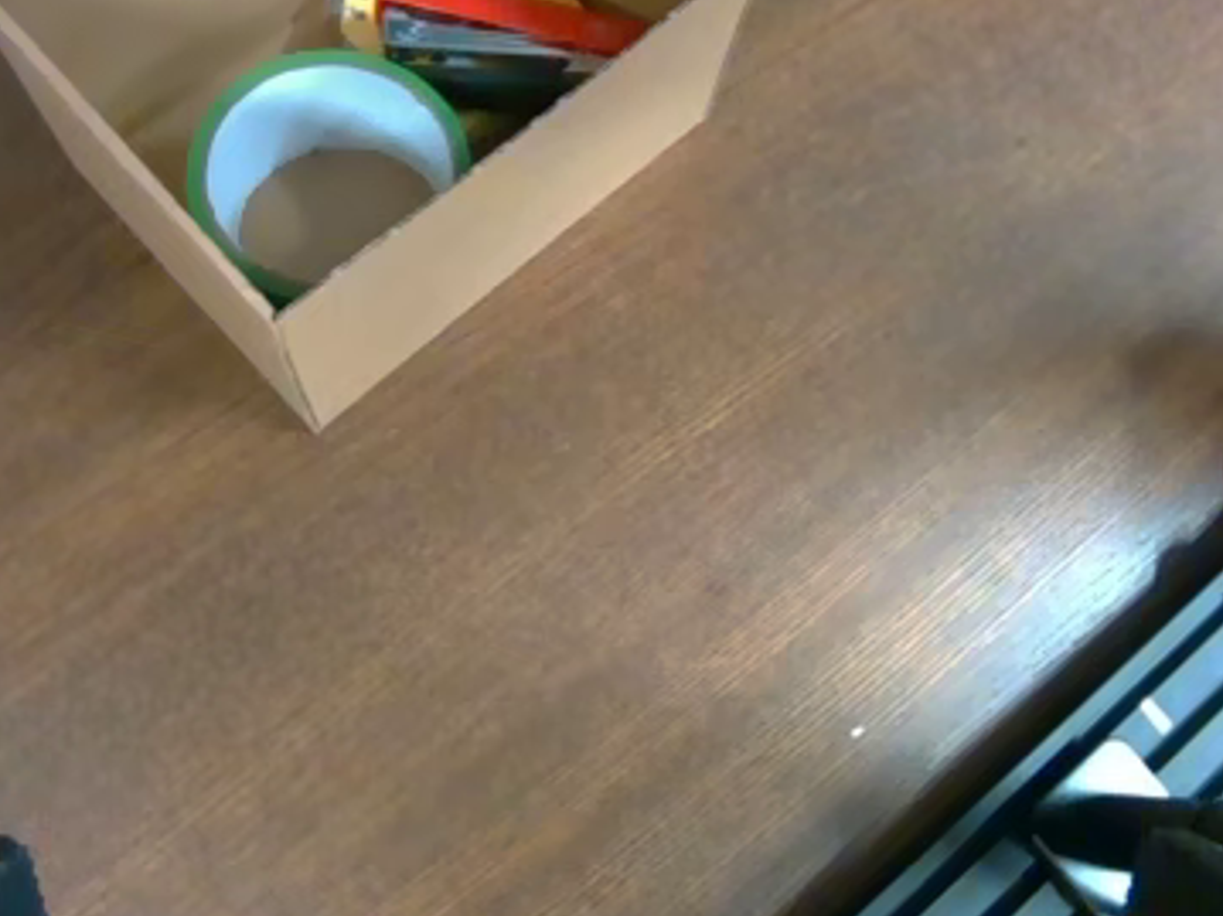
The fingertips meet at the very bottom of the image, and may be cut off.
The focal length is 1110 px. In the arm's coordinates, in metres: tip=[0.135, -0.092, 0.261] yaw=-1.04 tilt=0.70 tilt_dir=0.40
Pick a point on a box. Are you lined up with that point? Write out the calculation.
Box: at (495, 226)
Going straight down, the gripper lands at: (501, 800)
Gap right in the picture ~ -0.008 m
Gap up in the picture ~ 0.174 m
Picture right, in the arm's axes = (cos(yaw), sin(yaw)) = (cos(-1.04), sin(-1.04)) = (0.506, -0.862)
Picture up, in the arm's axes = (-sin(yaw), cos(yaw)) = (0.862, 0.506)
Move = gap right * picture right + gap up * picture up = -0.008 * (0.506, -0.862) + 0.174 * (0.862, 0.506) = (0.146, 0.095) m
Target = tip + move = (0.135, -0.092) + (0.146, 0.095) = (0.281, 0.003) m
Length of the move = sqrt(0.146**2 + 0.095**2) = 0.174 m
Lined up (within 0.02 m)? 0.174 >= 0.02, so no
